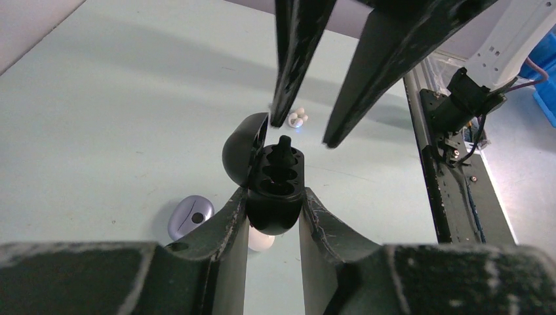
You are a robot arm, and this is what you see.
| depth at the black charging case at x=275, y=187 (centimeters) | 12.1 |
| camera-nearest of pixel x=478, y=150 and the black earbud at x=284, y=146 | black earbud at x=284, y=146 |
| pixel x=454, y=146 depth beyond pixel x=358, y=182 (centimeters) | 8.1 |
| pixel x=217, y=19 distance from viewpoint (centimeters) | 62.9 |
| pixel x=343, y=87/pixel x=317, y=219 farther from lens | pixel x=343, y=87 |
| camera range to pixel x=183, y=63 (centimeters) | 52.5 |
